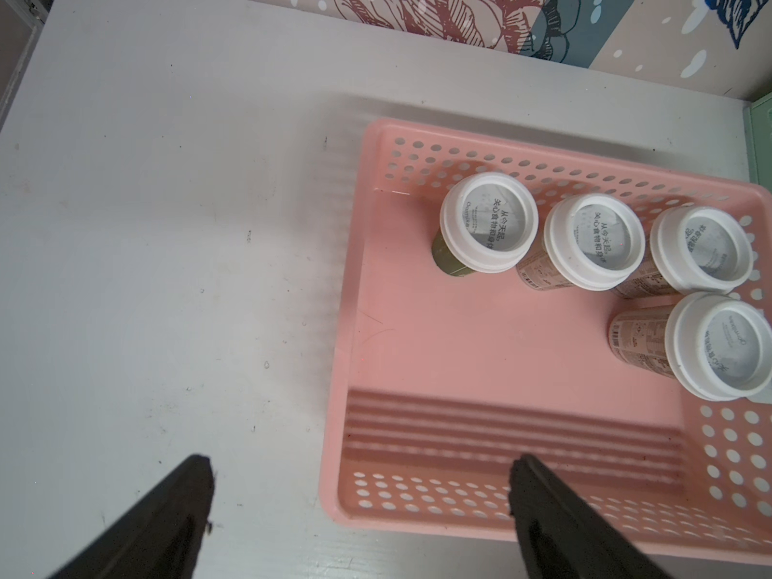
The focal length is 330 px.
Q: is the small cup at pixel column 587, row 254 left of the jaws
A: Nope.
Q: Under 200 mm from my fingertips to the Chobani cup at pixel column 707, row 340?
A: Nope.
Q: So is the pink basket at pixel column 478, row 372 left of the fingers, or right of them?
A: Right.
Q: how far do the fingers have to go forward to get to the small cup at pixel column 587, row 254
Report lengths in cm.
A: 16.7 cm.
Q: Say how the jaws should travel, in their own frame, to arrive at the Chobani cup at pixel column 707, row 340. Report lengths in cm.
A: 25.1 cm to the right, 5.4 cm down, 13.0 cm forward.
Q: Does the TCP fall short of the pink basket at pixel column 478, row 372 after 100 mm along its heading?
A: Yep.
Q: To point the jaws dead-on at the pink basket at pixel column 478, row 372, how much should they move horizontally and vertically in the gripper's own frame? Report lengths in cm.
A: 10.5 cm to the right, 11.1 cm down.
